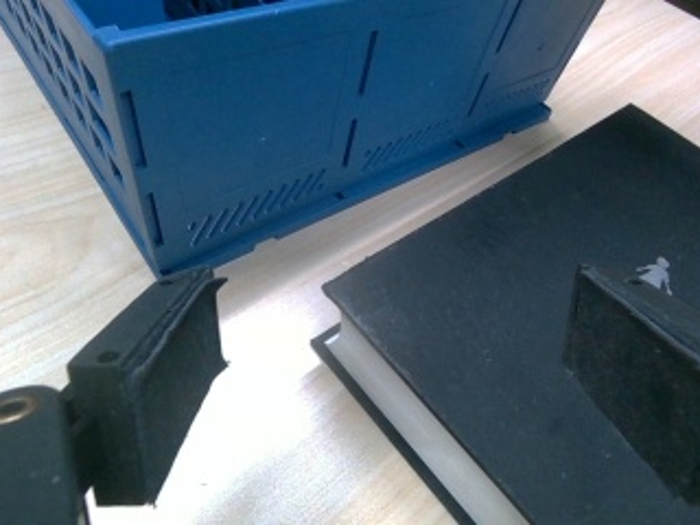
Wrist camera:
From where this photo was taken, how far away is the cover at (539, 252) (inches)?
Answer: 6.8
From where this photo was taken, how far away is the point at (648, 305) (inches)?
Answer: 3.0
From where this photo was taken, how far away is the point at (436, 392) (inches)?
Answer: 5.2
